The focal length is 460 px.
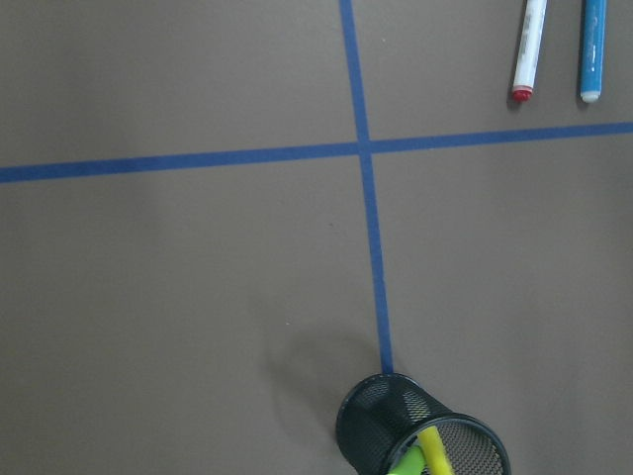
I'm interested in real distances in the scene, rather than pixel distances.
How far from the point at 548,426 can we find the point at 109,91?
17.32 inches

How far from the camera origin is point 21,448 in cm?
30.5

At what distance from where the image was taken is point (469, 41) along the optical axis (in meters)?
0.37

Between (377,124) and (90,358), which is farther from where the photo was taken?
(377,124)

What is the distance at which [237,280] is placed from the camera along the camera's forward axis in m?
0.33

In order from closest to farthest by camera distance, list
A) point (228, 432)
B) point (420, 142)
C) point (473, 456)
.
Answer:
point (473, 456) < point (228, 432) < point (420, 142)

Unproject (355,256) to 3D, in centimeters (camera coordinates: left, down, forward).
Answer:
(-3.0, 1.3, 35.3)

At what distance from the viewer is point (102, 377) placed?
1.032 ft

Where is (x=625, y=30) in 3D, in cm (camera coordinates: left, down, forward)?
(-27.3, -18.5, 40.2)

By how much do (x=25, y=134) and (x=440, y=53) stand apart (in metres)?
0.30

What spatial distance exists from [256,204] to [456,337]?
0.20 meters

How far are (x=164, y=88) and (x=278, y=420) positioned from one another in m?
0.25

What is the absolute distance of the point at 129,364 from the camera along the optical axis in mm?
318

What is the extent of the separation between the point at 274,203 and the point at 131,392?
0.545ft

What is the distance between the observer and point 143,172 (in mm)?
315

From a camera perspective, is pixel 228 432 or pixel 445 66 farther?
pixel 445 66

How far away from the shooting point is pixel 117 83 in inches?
12.16

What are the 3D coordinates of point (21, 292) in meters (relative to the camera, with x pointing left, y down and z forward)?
(0.194, 0.035, 0.301)

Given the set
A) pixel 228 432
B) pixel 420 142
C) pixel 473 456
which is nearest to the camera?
pixel 473 456

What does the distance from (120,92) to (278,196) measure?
0.13 meters

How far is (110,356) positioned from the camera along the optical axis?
315 millimetres

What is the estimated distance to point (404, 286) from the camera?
14.29 inches

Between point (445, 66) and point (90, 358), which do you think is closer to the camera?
point (90, 358)
